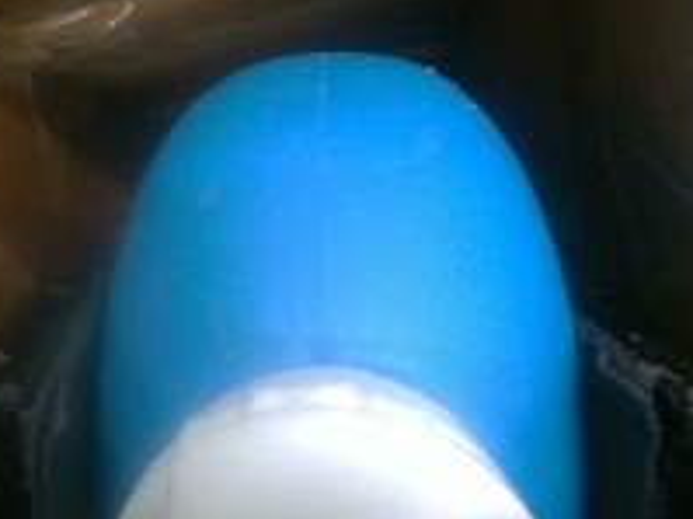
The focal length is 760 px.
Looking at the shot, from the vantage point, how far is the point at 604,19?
0.101 meters

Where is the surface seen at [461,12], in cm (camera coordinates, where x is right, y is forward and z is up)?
(2.4, 17.3, 5.5)

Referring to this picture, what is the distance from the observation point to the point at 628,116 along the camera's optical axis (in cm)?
9.8

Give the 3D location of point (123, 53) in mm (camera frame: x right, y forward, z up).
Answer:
(-48, 157, 44)

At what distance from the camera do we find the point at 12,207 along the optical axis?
12.6 centimetres

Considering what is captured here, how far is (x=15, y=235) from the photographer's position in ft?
0.411

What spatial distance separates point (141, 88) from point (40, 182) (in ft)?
0.166

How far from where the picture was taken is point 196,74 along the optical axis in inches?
7.20

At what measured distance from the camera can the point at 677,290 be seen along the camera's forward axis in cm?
7.7

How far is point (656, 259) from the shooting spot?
8.0 centimetres

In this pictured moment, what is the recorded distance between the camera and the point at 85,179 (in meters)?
0.162

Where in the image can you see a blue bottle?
(339,256)
